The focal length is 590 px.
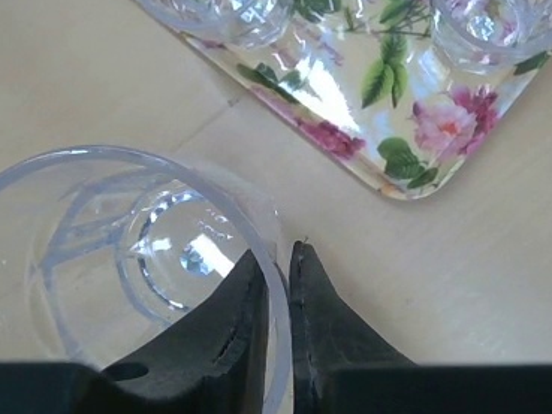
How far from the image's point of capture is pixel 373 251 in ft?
0.97

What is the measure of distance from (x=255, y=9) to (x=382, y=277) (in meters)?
0.15

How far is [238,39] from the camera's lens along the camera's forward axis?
30.7 cm

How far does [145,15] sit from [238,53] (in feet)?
0.19

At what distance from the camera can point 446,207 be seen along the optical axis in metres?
0.29

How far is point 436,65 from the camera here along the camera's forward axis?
0.948ft

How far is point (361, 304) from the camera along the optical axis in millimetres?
294

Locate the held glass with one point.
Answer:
(75, 268)

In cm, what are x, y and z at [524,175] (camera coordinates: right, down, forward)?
(12.2, -1.5, 28.3)

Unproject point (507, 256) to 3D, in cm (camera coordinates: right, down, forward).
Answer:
(11.3, 2.4, 28.3)

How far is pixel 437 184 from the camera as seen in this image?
0.905 ft

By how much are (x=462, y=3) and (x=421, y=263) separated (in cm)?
13.1

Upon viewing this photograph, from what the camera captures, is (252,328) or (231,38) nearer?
(252,328)

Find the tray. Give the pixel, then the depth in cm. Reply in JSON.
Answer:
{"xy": [419, 160], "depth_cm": 29.0}

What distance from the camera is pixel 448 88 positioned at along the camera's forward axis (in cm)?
28.8

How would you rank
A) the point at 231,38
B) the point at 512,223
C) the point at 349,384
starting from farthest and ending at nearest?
the point at 231,38, the point at 512,223, the point at 349,384

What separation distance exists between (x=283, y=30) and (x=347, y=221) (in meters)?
0.10

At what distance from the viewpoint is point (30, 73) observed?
33.0 cm

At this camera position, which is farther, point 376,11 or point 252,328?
point 376,11
